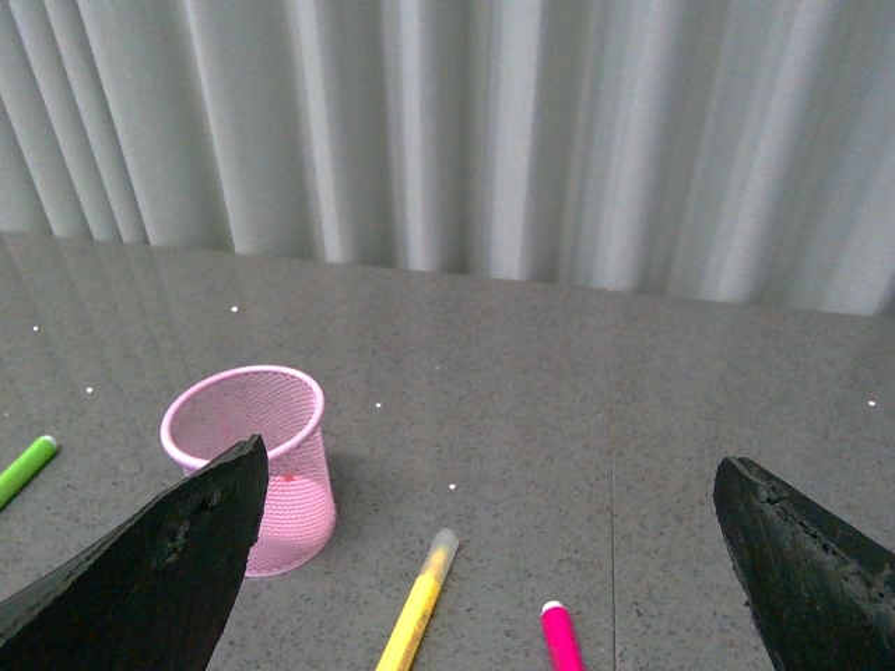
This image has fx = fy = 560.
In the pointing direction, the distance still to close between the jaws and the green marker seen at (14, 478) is 21.0 centimeters.
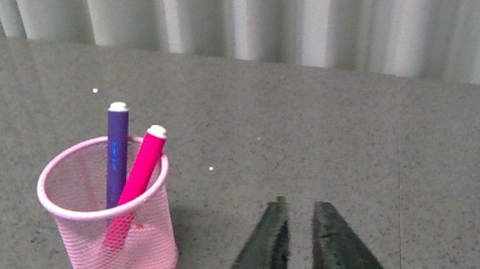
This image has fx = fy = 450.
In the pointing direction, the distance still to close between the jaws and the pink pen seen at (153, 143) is 18.7 centimeters.
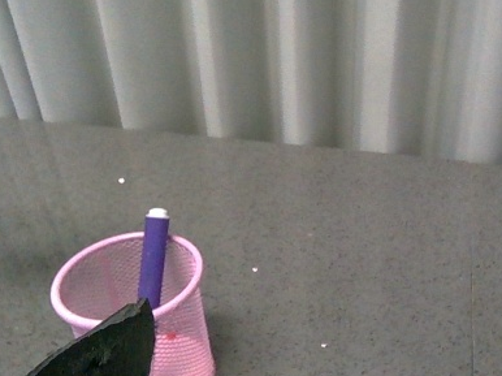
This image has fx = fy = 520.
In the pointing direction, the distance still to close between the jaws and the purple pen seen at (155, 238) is 19.7 centimeters.
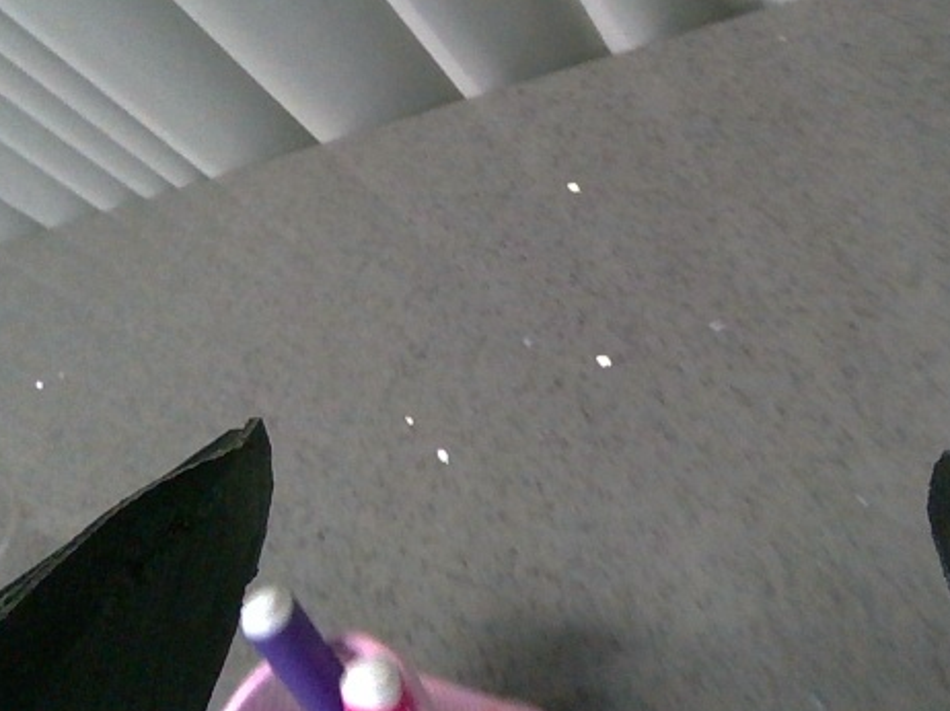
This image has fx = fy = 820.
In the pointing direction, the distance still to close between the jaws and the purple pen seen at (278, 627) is 6.6 centimeters.
